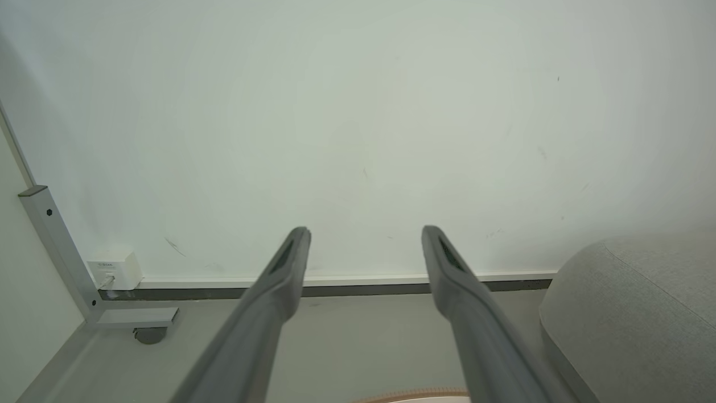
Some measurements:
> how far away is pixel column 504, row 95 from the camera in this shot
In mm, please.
612
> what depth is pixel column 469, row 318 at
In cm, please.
6.9
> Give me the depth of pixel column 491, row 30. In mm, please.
557
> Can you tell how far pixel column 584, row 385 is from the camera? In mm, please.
492
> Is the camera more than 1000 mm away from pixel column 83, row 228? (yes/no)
No
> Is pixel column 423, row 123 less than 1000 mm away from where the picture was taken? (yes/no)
Yes
